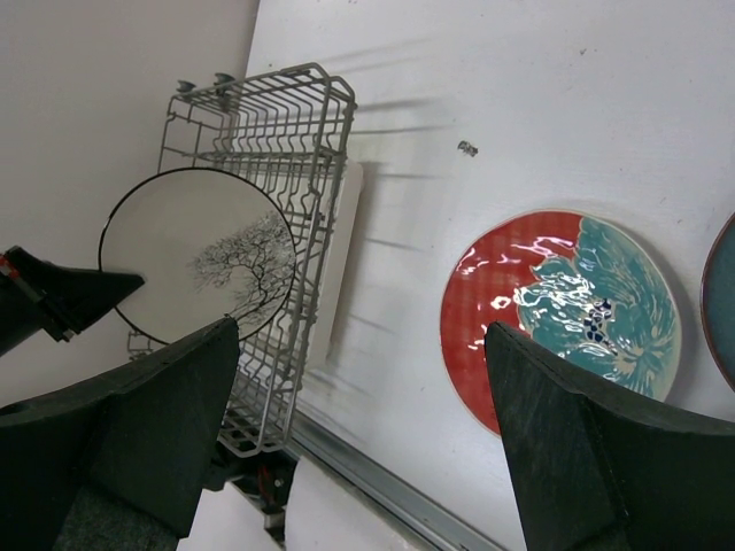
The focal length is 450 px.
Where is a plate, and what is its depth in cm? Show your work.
Location: (557, 274)
Endpoints: (441, 336), (669, 292)
Size in pixels = sqrt((669 - 441)^2 + (336 - 292)^2) = 232 px
True size ≈ 20.9 cm
Distance = focal length * true size / size in pixels = 450 * 20.9 / 232 = 40.5 cm
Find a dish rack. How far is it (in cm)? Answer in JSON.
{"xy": [273, 129], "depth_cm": 70.9}
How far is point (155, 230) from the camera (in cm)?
49.7
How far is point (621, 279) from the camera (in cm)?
36.8
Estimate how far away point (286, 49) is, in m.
0.778
